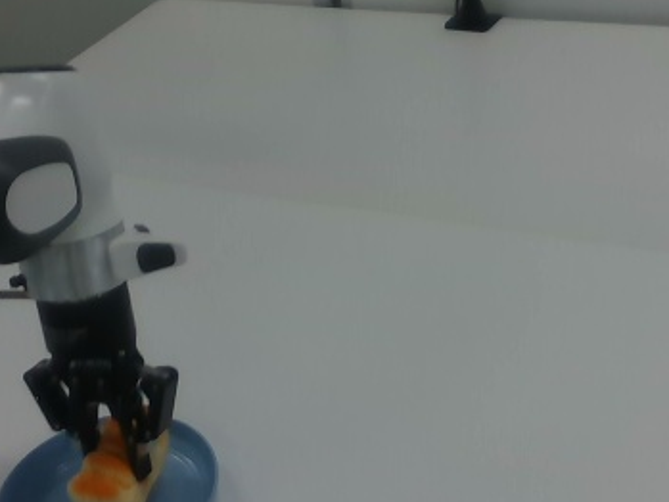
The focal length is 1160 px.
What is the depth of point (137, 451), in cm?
97.4
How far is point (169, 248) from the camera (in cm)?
93.2
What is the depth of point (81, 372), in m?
0.965
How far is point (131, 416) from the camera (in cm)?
96.3
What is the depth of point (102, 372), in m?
0.956
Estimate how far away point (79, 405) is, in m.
0.972
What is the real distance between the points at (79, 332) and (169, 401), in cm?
9.7
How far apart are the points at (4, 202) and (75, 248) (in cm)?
10.3
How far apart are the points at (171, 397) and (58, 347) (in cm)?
10.1
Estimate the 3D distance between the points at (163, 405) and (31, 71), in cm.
28.6
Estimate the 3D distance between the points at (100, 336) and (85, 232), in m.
0.088
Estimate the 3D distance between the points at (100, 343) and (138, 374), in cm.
4.5
